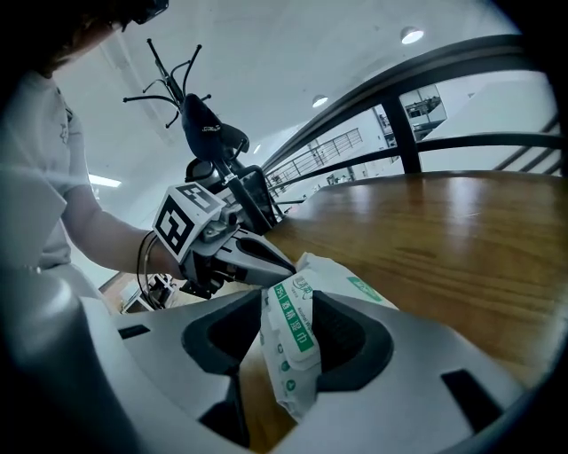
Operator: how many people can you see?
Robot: Just one, partly in view
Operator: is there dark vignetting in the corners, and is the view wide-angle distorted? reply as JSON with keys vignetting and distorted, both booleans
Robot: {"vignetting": true, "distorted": true}
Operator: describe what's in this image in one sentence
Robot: A gripper's jaws hold a white and green soft packet by a wooden table, with a second gripper carrying a black and white marker reaching for it and a person in a light shirt on the left.
Operator: Depth reading at the pack at column 290, row 337? Answer in metres. Just the number.
Robot: 0.09
